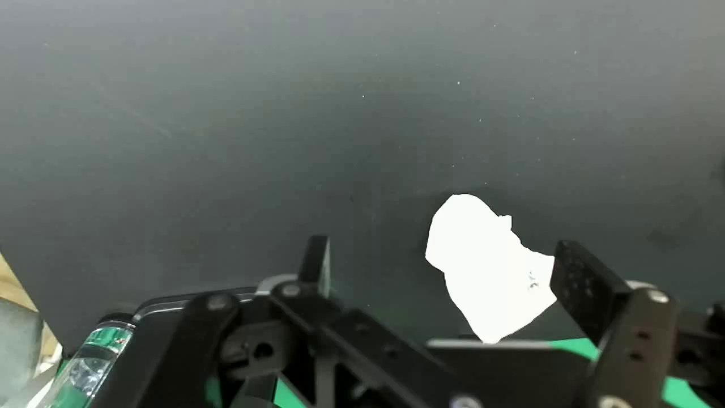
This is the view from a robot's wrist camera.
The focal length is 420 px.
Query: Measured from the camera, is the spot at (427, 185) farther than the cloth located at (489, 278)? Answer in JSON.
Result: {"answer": true}
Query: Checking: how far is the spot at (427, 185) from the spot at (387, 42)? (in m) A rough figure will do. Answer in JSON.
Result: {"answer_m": 0.20}
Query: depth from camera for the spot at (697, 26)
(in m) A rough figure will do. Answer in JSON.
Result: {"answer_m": 0.50}
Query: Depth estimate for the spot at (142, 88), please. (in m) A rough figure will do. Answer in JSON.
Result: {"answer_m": 0.52}
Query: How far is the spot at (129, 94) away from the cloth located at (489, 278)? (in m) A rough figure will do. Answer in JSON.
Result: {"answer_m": 0.50}
